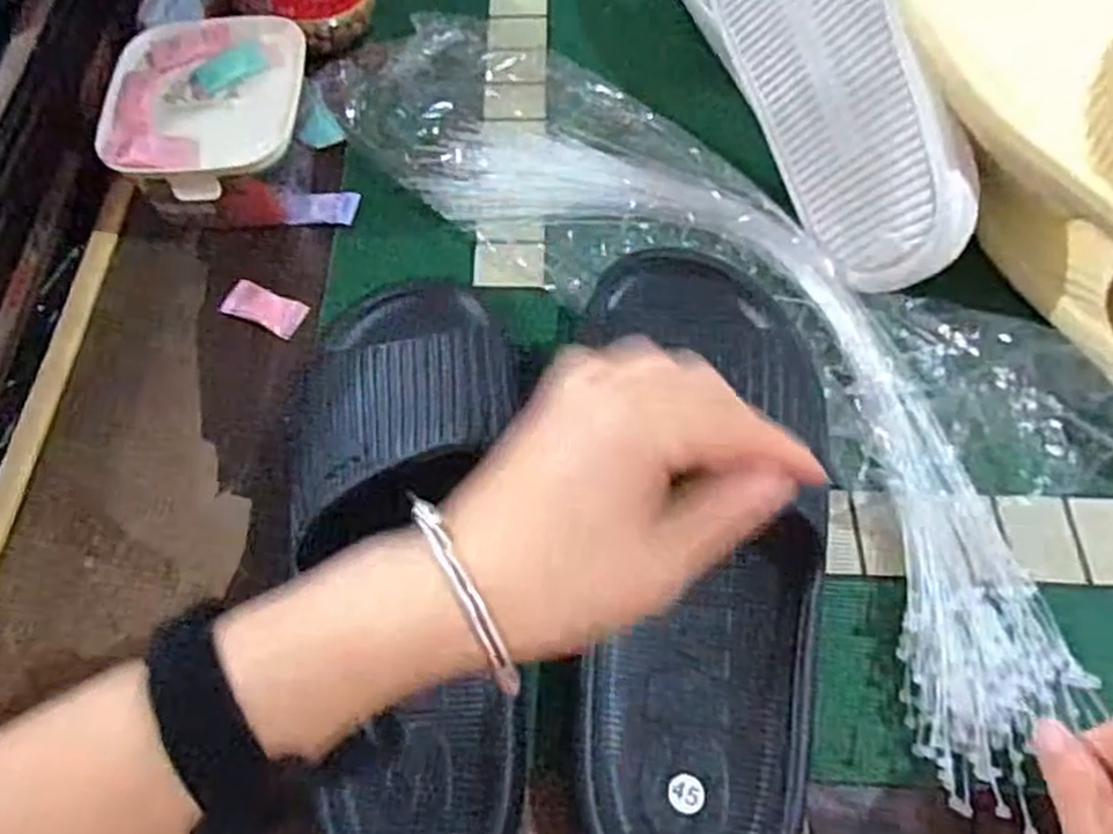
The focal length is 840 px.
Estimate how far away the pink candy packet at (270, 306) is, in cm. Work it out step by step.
Opposite edges: (227, 294), (301, 325)
True span ≈ 4.5 cm
Apparent span = √((301 − 227)² + (325 − 294)²) = 80 px
Depth = focal length × true span ÷ apparent span = 840 × 4.5 ÷ 80 = 47.2 cm
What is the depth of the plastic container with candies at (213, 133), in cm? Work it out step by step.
Opposite edges: (97, 122), (298, 122)
True span ≈ 11.7 cm
Apparent span = 298 − 97 = 201 px
Depth = focal length × true span ÷ apparent span = 840 × 11.7 ÷ 201 = 48.9 cm
